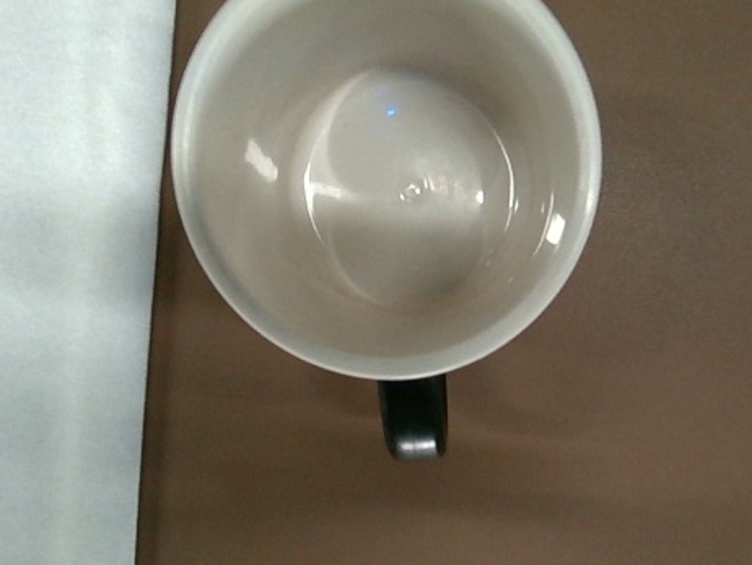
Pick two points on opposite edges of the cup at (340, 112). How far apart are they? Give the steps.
True size ≈ 9.7 cm
Endpoints: (222, 6), (549, 301)
Size in pixels = √((549 - 222)² + (301 - 6)²) = 440 px
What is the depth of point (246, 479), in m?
0.236
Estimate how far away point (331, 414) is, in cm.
23.1
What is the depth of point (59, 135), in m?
0.202
